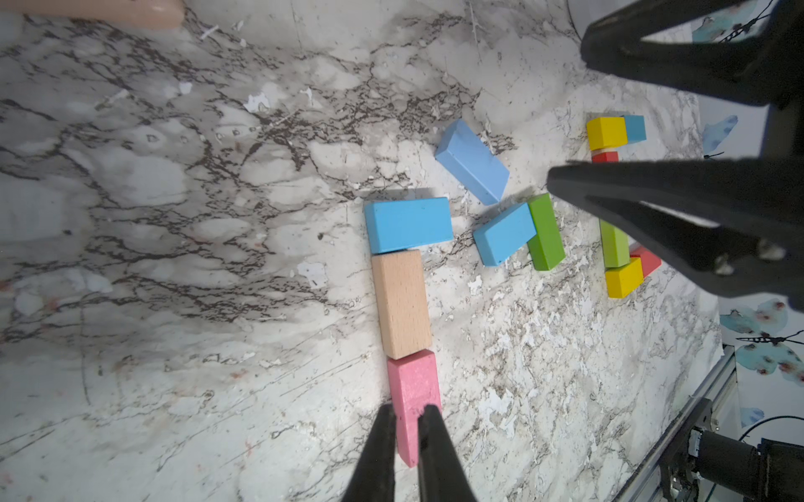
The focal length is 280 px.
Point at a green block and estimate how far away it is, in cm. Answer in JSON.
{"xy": [545, 246], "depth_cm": 24.9}
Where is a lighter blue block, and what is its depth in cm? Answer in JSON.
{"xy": [509, 231], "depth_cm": 22.7}
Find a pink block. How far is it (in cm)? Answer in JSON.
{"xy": [411, 372], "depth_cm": 17.6}
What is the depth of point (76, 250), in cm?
11.5
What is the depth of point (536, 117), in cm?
27.3
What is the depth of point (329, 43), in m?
0.171
